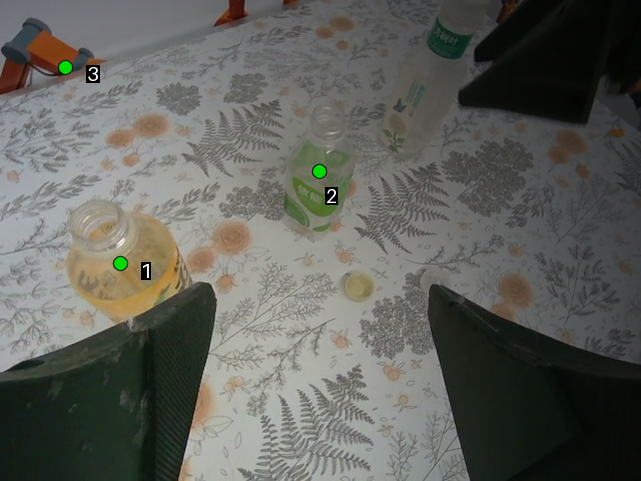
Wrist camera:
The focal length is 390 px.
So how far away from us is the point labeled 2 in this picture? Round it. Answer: Around 0.35 m.
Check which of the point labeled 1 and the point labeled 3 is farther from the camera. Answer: The point labeled 3, I'd say.
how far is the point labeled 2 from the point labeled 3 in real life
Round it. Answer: Looks like 0.44 m.
